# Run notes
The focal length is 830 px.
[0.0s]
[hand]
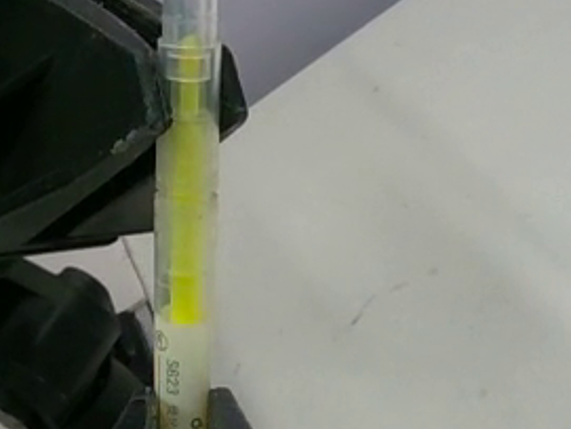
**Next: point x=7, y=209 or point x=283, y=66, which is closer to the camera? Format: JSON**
{"result": "point x=7, y=209"}

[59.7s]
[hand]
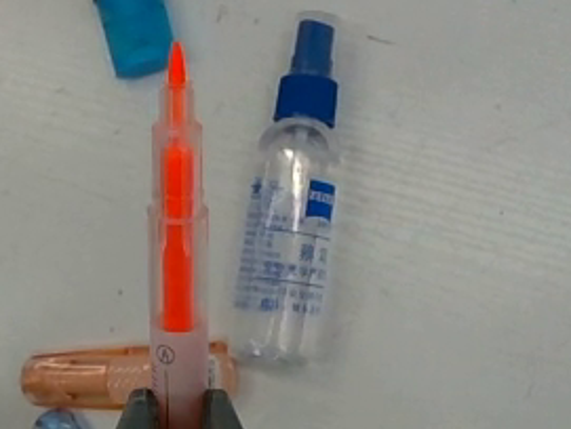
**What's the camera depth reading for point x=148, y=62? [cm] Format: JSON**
{"result_cm": 32.4}

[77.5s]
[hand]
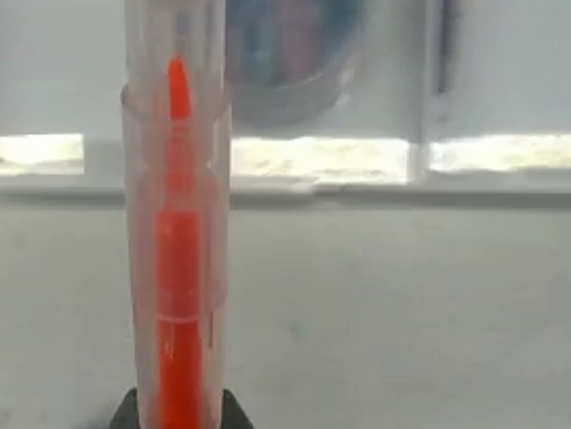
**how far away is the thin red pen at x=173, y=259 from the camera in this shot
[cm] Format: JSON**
{"result_cm": 8.2}

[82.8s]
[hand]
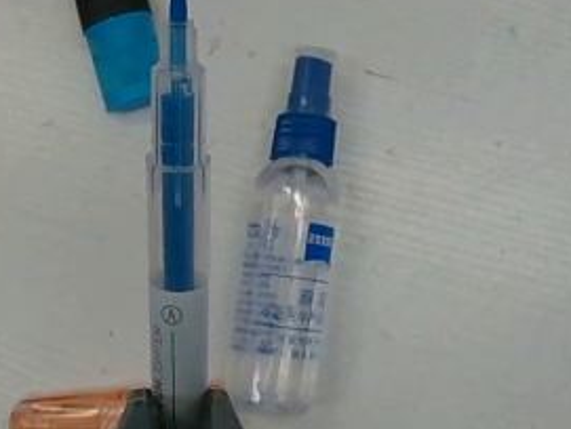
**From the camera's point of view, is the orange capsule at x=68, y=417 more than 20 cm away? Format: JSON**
{"result": true}

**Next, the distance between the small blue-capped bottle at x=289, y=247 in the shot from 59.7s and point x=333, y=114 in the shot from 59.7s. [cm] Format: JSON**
{"result_cm": 5.3}

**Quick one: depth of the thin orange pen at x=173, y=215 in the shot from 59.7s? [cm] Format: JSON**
{"result_cm": 13.0}

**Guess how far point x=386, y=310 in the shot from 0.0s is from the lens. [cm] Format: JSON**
{"result_cm": 50.6}

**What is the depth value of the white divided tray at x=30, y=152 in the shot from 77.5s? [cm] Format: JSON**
{"result_cm": 29.3}

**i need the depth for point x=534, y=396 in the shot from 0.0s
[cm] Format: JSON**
{"result_cm": 42.9}

